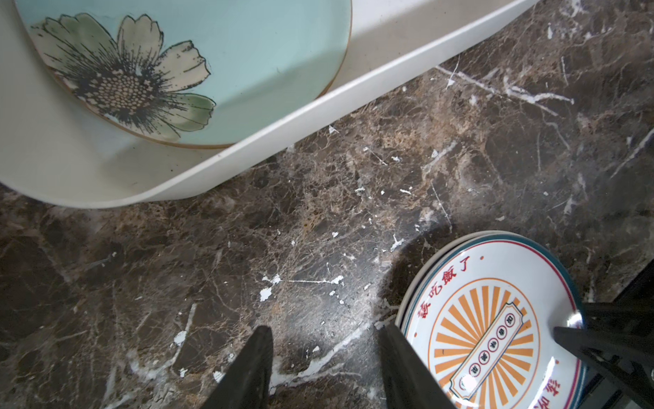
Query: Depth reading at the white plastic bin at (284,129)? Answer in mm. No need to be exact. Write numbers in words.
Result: One hundred fifteen millimetres
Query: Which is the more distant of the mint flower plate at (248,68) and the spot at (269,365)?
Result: The mint flower plate at (248,68)
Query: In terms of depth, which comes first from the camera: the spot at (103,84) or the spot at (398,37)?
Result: The spot at (103,84)
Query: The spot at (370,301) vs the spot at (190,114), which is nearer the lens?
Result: The spot at (190,114)
